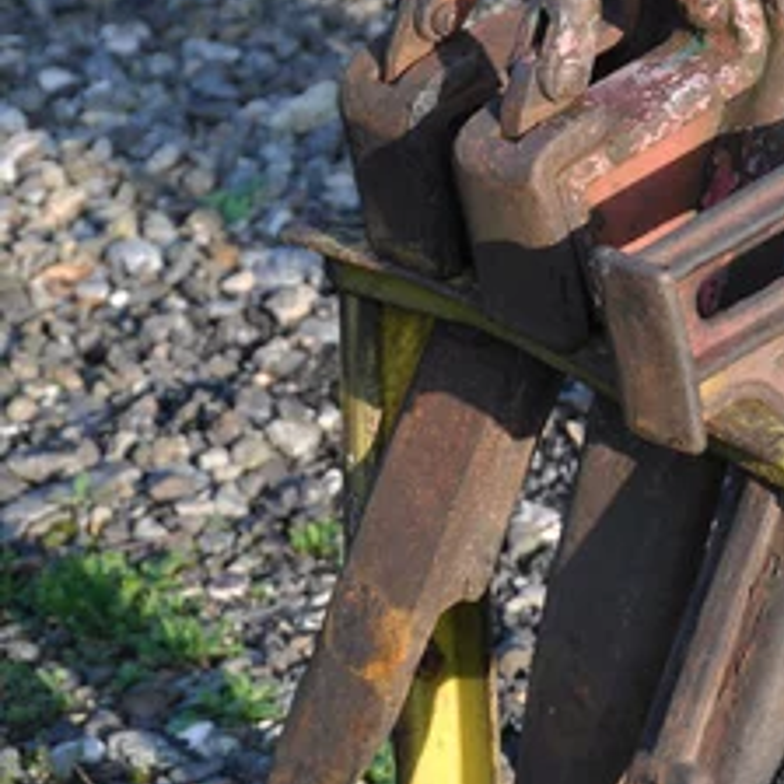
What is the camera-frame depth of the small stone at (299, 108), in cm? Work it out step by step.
Edge pixels: (269, 123), (338, 90)
Actual size across the line of sight: about 17.3 cm
Size in the image = sqrt((338 - 269)^2 + (123 - 90)^2) = 76 px
Focal length: about 2920 px
Distance from the camera = focal length * actual size / size in the image = 2920 * 17.3 / 76 = 664.7 cm
